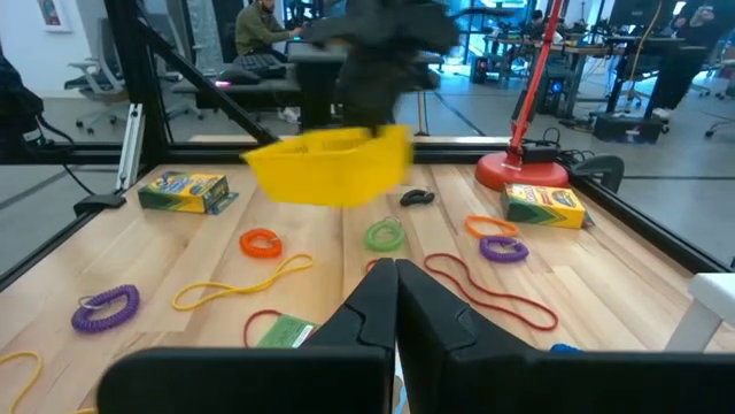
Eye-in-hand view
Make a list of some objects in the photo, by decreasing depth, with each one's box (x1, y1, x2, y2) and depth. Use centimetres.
- red lamp: [475, 0, 568, 191], 61.1 cm
- black plastic clip: [400, 190, 435, 207], 55.2 cm
- yellow crayon box: [138, 171, 231, 214], 51.1 cm
- yellow crayon box: [501, 184, 586, 229], 50.0 cm
- green spiral wristband: [364, 217, 405, 252], 48.9 cm
- orange rubber band: [239, 229, 283, 259], 43.2 cm
- purple spiral wristband: [479, 236, 529, 263], 42.6 cm
- yellow cord loop: [172, 253, 314, 312], 36.6 cm
- purple spiral wristband: [71, 285, 140, 334], 31.9 cm
- green card: [256, 315, 318, 348], 28.5 cm

